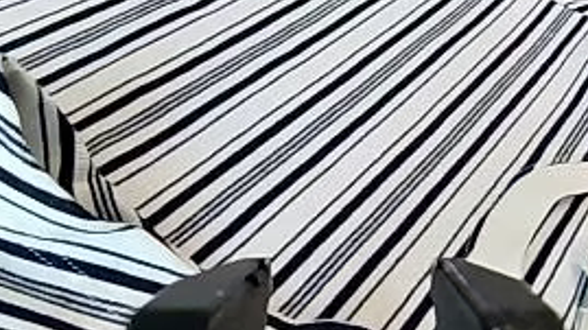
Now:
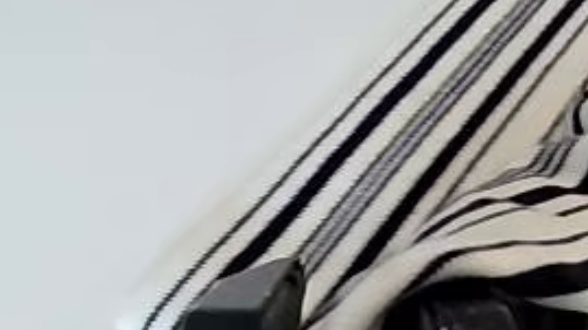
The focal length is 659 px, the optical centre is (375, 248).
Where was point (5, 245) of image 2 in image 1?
out of view
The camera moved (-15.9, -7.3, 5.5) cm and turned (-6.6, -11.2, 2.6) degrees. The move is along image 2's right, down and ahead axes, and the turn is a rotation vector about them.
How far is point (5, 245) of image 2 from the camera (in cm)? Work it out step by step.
Match in image 1: out of view, so can't triangulate
Depth by eye ≈ 12.6 cm
